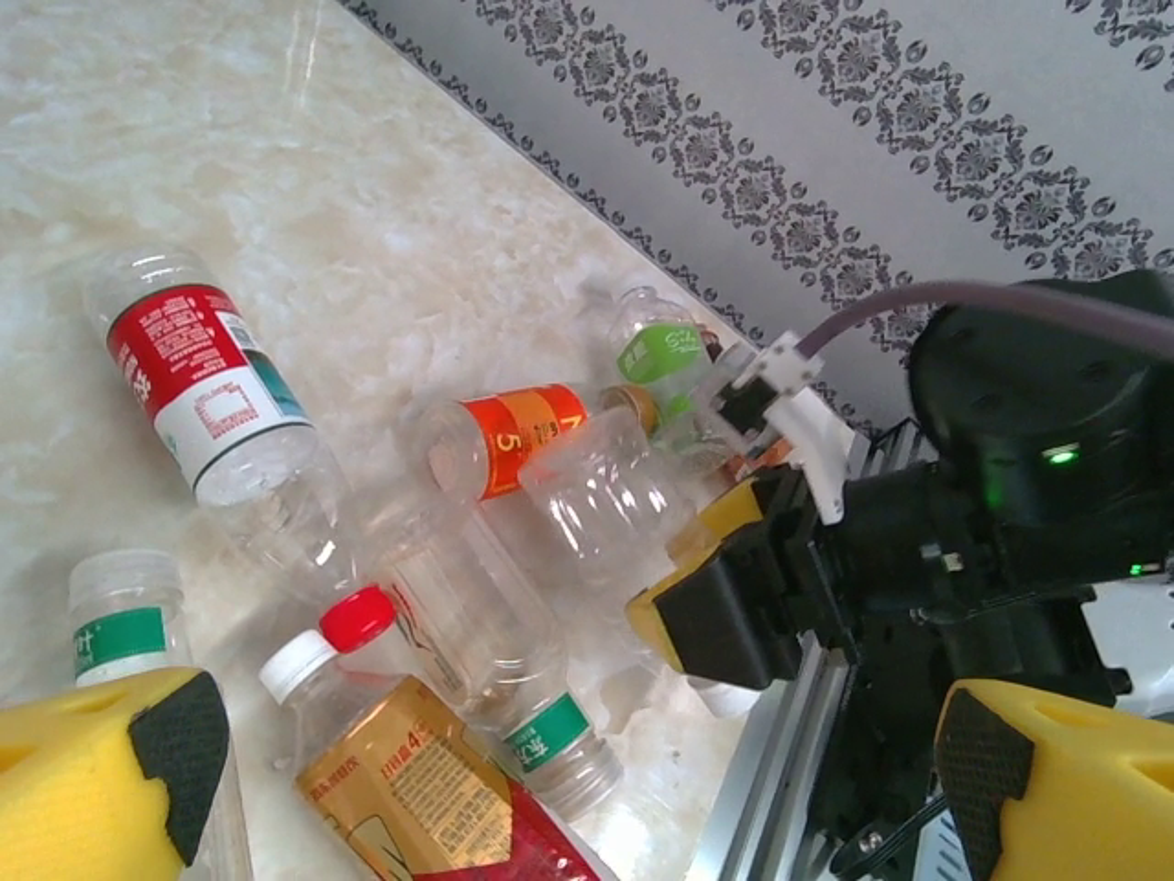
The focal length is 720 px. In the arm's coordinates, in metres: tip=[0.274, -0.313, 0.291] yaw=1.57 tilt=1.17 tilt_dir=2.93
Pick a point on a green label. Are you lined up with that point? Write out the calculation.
Green label: pixel (543, 725)
Where the gripper would land if lowered vertically: below the image
Gap right in the image ~ 0.093 m
Gap up in the image ~ 0.071 m
Image right, in the arm's axes = (cos(yaw), sin(yaw)) = (cos(1.57), sin(1.57)) = (0.001, 1.000)
Image up, in the arm's axes = (-sin(yaw), cos(yaw)) = (-1.000, 0.001)
Move = gap right * image right + gap up * image up = 0.093 * (0.001, 1.000) + 0.071 * (-1.000, 0.001) = (-0.071, 0.093) m
New position = tip + move = (0.274, -0.313) + (-0.071, 0.093) = (0.203, -0.220) m
Length of the move = sqrt((-0.071)**2 + 0.093**2) = 0.117 m
Lined up (within 0.02 m)? 0.117 >= 0.02, so no
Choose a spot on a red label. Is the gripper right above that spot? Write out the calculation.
Red label: pixel (536, 848)
Where the gripper would land if lowered vertically: below the image
Gap right in the image ~ 0.084 m
Gap up in the image ~ 0.018 m
Image right, in the arm's axes = (cos(yaw), sin(yaw)) = (cos(1.57), sin(1.57)) = (0.001, 1.000)
Image up, in the arm's axes = (-sin(yaw), cos(yaw)) = (-1.000, 0.001)
Move = gap right * image right + gap up * image up = 0.084 * (0.001, 1.000) + 0.018 * (-1.000, 0.001) = (-0.018, 0.084) m
New position = tip + move = (0.274, -0.313) + (-0.018, 0.084) = (0.256, -0.229) m
Length of the move = sqrt((-0.018)**2 + 0.084**2) = 0.086 m
Lined up (within 0.02 m)? 0.086 >= 0.02, so no
